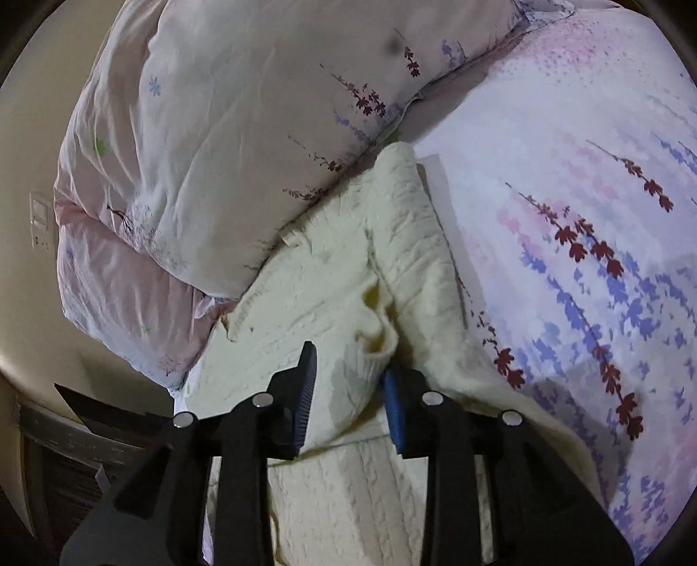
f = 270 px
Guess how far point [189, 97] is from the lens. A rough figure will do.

about 5 in

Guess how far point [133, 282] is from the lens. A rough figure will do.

about 13 in

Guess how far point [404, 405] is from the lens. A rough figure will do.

about 3 in

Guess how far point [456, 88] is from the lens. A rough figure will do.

about 7 in

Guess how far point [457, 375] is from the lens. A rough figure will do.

about 4 in

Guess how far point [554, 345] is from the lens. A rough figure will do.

about 3 in

